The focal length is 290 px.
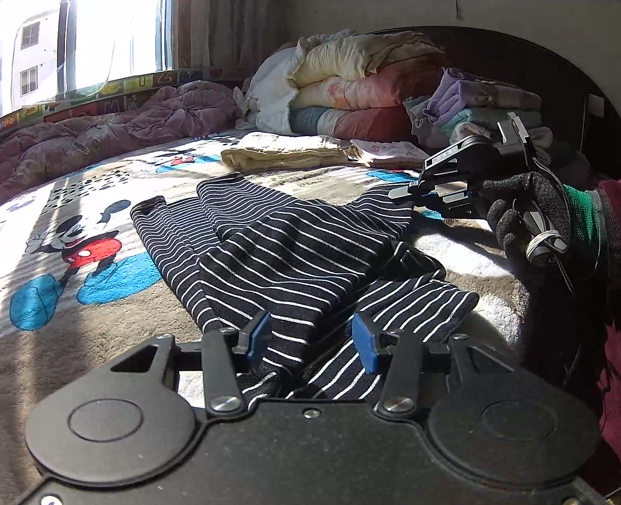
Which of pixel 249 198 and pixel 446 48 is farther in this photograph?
pixel 446 48

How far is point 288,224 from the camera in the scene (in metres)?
0.27

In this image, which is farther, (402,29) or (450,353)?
(402,29)

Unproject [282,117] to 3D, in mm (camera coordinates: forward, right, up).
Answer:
(1046, -107, 522)

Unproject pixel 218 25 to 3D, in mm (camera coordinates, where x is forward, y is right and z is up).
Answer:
(1382, -591, 1441)

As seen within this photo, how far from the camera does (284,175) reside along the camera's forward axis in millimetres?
553

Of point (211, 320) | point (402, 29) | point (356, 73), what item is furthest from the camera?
point (402, 29)

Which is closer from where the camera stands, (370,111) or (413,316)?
(413,316)

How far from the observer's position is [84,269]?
0.851 ft

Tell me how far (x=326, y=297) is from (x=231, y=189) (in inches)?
11.29

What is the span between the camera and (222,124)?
133.6 cm

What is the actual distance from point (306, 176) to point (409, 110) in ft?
1.38

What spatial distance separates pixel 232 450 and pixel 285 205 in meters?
0.32

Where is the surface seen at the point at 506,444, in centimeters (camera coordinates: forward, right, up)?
(4.0, 4.0, -3.9)

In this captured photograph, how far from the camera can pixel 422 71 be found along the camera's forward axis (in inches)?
30.58

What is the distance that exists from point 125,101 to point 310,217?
168.2 cm

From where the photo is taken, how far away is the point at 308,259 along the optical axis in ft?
0.83

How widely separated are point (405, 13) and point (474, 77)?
42.53 inches

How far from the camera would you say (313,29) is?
1.51 m

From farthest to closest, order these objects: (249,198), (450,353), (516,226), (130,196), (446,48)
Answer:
(446,48) > (130,196) > (249,198) > (516,226) > (450,353)

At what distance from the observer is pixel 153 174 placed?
63.4cm

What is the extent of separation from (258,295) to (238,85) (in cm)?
181.9

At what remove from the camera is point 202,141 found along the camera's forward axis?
1114 mm
